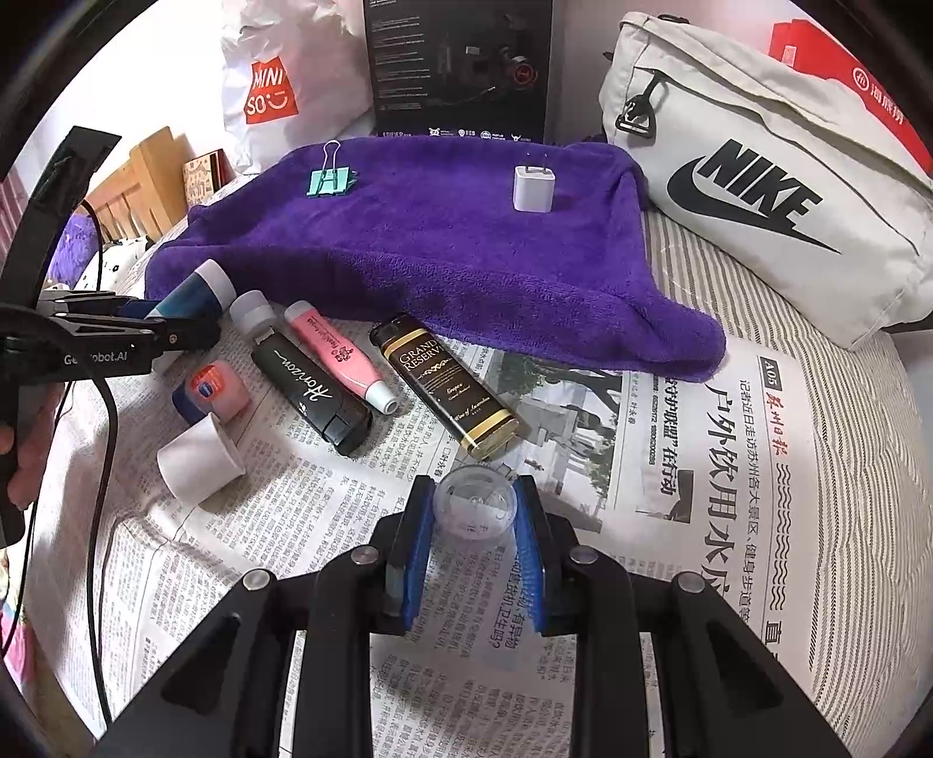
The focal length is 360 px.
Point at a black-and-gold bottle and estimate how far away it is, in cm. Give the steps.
Position in the image: (449, 393)
Opposite edges: (424, 403), (462, 363)
Span in pixels = √((462 − 424)² + (403 − 363)²) = 55 px
Physical span ≈ 2.3 cm
Depth = focal length × physical span / span in pixels = 360 × 2.3 / 55 = 15.1 cm
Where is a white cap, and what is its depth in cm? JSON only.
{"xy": [197, 460], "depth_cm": 10.8}
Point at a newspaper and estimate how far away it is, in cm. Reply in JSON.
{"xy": [700, 496], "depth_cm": 12.0}
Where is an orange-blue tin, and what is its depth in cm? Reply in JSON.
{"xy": [213, 387], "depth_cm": 13.4}
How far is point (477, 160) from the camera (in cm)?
26.7
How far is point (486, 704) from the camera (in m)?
0.082
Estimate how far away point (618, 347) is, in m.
0.138
